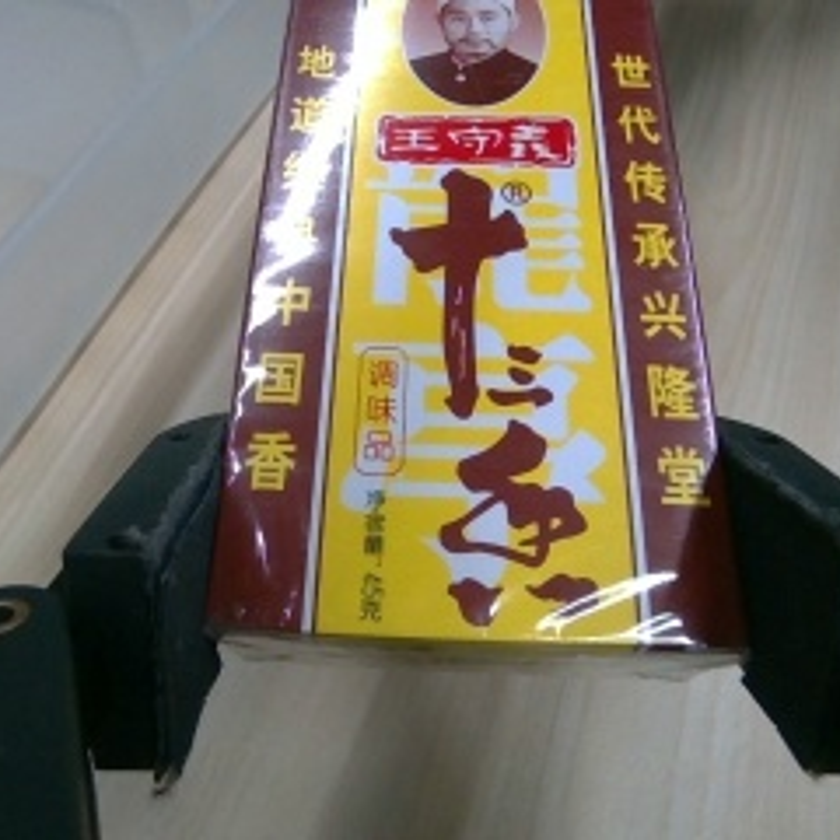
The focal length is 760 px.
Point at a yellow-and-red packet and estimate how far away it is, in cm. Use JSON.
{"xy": [474, 498], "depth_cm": 8.5}
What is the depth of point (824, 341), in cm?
21.1
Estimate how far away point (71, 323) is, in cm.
18.1
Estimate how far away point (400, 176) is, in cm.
10.3
